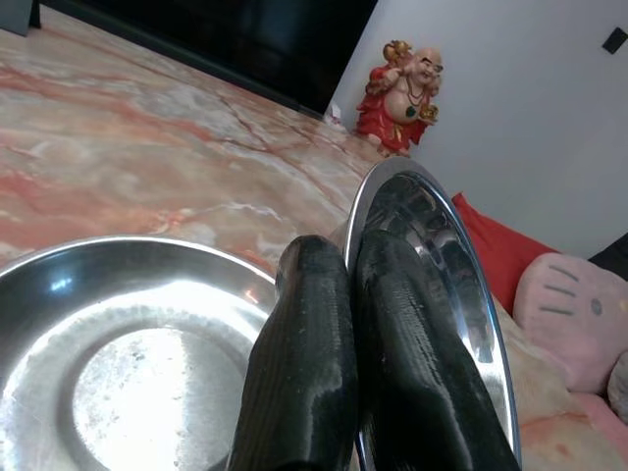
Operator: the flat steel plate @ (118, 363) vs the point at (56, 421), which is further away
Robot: The flat steel plate @ (118, 363).
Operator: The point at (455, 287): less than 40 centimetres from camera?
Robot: Yes.
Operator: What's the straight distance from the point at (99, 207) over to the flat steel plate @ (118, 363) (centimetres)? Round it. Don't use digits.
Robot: Fifteen centimetres.
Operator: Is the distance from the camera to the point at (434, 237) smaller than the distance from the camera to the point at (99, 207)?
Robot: Yes.
